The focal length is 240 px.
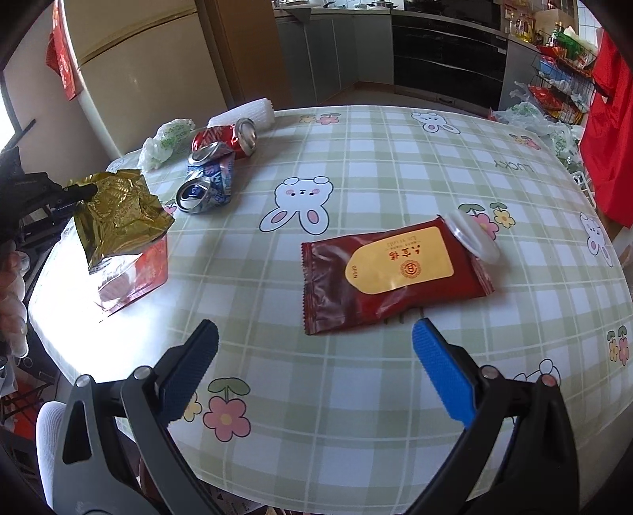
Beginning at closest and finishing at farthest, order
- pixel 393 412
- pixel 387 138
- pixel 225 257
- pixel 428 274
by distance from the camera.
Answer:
pixel 393 412 → pixel 428 274 → pixel 225 257 → pixel 387 138

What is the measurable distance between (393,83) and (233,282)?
2.163 meters

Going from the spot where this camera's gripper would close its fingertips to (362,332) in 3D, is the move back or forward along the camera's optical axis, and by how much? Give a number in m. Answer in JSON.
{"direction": "forward", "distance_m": 0.048}

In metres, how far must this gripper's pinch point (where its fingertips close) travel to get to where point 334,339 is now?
0.057

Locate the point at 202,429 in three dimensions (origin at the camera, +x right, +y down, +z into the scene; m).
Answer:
(-0.091, 0.140, 0.142)

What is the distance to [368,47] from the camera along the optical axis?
56.05 inches

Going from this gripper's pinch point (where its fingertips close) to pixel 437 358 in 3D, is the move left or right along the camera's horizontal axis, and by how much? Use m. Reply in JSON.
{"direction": "right", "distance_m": 0.048}

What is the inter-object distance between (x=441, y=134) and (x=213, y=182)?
359mm

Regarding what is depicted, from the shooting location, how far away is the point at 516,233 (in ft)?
0.674

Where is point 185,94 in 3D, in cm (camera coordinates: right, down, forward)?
(-46.8, -56.9, 63.6)

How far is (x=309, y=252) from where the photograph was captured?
222 millimetres

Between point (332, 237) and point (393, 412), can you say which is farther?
point (332, 237)

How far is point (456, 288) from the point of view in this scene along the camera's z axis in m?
0.161

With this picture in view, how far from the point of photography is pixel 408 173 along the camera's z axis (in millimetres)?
278

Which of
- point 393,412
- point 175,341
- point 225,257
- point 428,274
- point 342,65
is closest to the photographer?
point 393,412

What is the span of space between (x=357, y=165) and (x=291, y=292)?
0.189 metres

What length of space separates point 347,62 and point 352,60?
0.342 feet

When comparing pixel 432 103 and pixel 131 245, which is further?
pixel 432 103

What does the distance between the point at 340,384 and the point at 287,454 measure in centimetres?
6.7

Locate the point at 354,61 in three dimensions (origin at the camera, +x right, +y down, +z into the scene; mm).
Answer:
(313, -1599, 1542)

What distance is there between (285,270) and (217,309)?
0.238 feet

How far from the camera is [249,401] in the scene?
15.5 cm

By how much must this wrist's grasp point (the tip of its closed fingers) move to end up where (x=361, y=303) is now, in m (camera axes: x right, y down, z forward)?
(0.032, 0.000, 0.047)

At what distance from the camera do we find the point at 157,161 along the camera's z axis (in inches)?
15.32

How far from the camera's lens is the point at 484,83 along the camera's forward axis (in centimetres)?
117.0

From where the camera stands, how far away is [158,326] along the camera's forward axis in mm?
200
